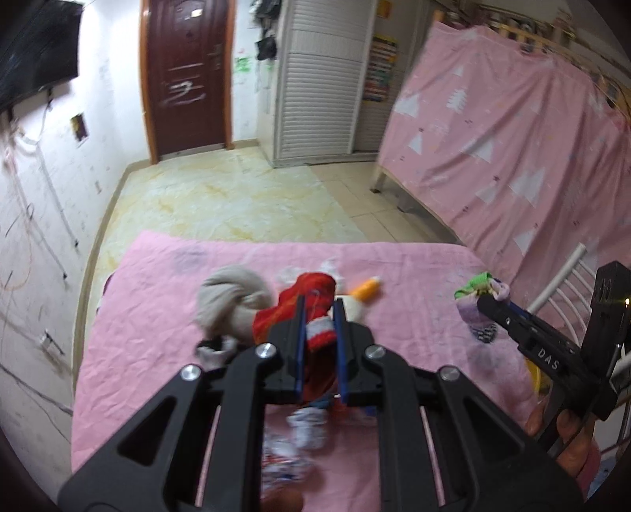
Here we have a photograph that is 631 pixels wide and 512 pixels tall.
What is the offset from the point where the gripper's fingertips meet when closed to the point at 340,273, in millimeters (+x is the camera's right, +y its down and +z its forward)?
(28, -4, 181)

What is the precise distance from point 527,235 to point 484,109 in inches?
29.07

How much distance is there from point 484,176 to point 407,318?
125.5 cm

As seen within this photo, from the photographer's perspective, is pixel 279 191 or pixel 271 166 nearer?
pixel 279 191

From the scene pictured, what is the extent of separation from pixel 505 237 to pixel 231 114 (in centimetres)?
246.9

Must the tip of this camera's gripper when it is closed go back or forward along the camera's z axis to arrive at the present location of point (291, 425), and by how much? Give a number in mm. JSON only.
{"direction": "forward", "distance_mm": 45}

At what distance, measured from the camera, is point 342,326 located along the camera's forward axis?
0.093 m

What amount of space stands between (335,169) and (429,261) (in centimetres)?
195.7

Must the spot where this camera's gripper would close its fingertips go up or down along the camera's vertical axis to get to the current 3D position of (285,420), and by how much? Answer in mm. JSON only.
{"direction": "down", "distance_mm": 120}

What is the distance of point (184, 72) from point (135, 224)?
146.6 centimetres

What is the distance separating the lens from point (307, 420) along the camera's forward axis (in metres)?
0.164

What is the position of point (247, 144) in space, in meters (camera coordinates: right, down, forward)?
(-0.763, -1.116, 2.342)

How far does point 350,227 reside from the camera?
5.234 ft

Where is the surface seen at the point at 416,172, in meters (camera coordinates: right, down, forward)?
(0.651, -0.512, 1.482)

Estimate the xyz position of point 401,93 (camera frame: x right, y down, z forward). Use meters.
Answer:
(0.587, -1.107, 1.405)

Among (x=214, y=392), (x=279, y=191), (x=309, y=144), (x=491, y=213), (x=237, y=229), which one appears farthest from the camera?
(x=309, y=144)

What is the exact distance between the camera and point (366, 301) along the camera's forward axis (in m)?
0.288

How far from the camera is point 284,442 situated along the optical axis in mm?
157

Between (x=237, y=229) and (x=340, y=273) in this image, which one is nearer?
(x=340, y=273)

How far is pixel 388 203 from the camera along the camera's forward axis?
6.128 feet

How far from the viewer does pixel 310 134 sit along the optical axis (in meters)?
1.961

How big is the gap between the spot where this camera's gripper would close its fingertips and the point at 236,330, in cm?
10.9

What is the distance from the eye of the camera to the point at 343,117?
1.952m

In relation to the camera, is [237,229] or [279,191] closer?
[237,229]

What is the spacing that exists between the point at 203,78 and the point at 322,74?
1124 mm

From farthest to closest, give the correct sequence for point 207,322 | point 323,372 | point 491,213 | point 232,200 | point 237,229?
point 232,200, point 237,229, point 491,213, point 207,322, point 323,372

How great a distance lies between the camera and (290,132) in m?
1.873
